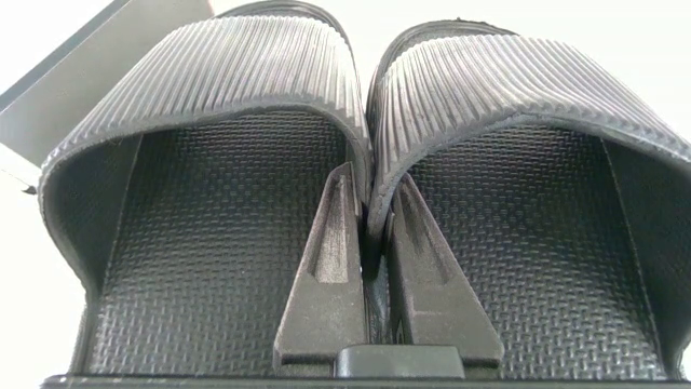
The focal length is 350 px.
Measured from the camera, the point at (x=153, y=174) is 11.7 cm away.
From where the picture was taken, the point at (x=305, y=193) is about 11.7 cm away.
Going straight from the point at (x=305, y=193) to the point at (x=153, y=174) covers 5.1 cm.
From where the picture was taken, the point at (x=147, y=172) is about 11.7 cm away.
